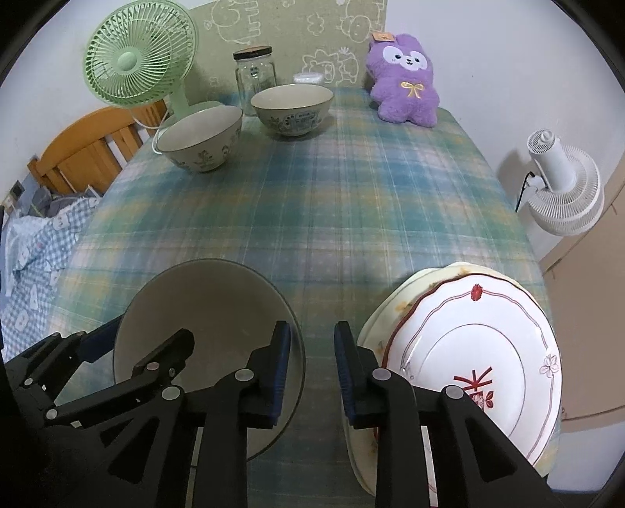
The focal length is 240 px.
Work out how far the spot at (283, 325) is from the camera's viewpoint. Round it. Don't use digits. eleven centimetres
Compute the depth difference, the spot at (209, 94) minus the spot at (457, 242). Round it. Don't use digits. twenty-two centimetres
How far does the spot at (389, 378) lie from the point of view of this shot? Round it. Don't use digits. seven centimetres
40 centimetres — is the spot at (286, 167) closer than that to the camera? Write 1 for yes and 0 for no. 1
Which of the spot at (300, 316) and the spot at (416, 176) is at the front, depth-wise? the spot at (300, 316)
